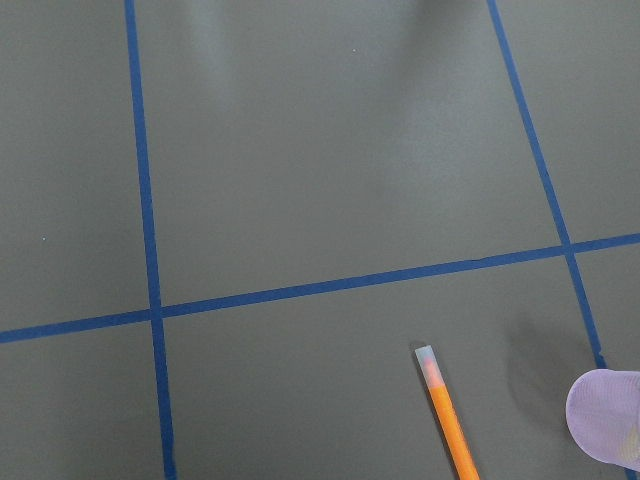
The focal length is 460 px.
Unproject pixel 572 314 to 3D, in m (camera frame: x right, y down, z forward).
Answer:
(0.245, 0.071, 0.451)

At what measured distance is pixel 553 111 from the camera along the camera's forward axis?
19.79 inches

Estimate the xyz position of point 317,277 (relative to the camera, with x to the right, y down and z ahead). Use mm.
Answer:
(-2, 34, 437)

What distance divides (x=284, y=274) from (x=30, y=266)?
0.749ft

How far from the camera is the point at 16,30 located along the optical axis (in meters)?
0.469

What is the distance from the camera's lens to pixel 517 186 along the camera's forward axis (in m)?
0.478

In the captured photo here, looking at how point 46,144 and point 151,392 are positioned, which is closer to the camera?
point 151,392

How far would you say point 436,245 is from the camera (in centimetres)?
45.5

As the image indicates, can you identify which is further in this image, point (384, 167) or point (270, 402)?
point (384, 167)

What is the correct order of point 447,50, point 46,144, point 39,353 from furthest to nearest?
1. point 447,50
2. point 46,144
3. point 39,353

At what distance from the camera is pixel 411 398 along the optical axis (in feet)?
1.375

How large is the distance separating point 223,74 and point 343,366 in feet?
1.034

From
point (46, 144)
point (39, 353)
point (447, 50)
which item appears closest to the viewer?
point (39, 353)

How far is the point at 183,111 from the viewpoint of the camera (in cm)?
46.4

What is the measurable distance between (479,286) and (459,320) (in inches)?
1.56

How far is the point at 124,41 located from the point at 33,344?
1.013 feet

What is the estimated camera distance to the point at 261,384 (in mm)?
411

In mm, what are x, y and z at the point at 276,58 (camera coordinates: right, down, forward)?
(-46, -193, 488)

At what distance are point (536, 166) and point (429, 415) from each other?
27.6 cm

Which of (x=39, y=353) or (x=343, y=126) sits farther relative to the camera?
(x=343, y=126)

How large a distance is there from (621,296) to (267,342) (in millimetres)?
351

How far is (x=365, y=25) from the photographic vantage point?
1.664 ft

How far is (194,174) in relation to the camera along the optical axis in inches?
17.72
